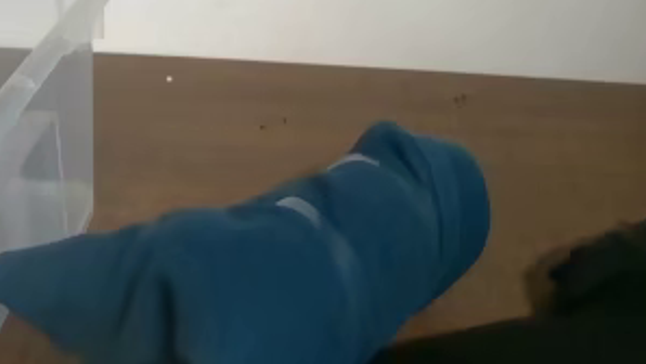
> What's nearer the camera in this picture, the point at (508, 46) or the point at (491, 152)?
The point at (491, 152).
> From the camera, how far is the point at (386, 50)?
62.6 cm.
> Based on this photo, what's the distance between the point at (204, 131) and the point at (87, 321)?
29.6 cm.
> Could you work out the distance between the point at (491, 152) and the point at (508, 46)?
15.0 cm.
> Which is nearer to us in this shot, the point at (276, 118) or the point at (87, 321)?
The point at (87, 321).
